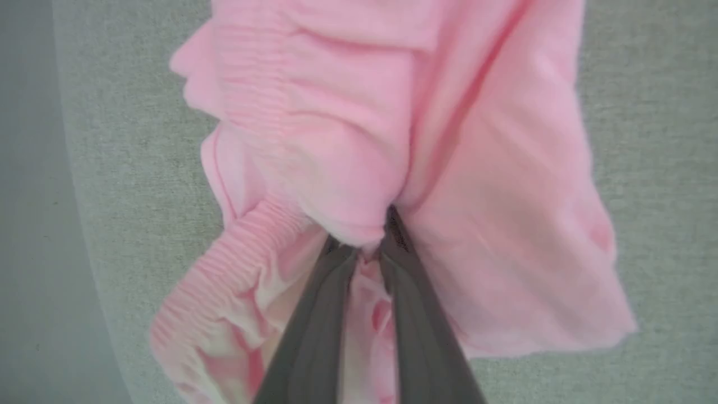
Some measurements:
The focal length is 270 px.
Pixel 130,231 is 0.000 metres above the work surface.
